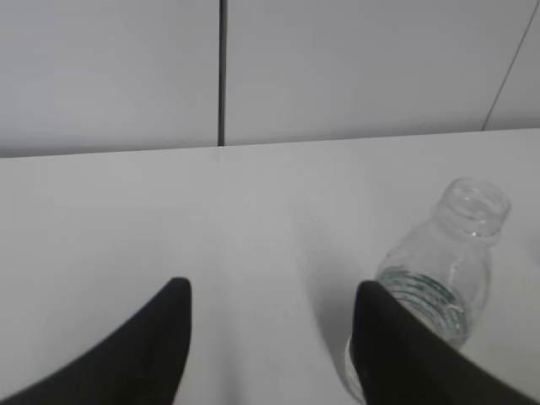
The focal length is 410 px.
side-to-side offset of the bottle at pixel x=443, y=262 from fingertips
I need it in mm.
84 millimetres right.
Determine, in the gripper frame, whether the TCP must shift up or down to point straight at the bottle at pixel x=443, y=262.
Down.
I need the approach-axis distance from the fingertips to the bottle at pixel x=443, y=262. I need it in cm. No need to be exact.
8 centimetres.
